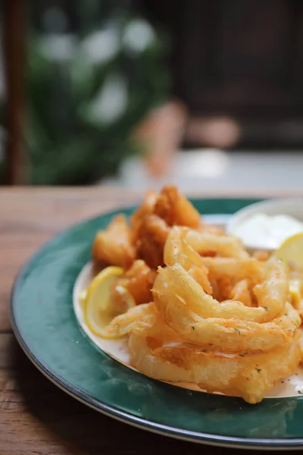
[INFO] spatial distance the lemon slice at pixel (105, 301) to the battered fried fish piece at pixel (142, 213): 10 centimeters
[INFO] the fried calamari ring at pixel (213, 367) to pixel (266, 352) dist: 3 centimeters
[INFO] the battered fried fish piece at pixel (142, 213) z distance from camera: 67 centimeters
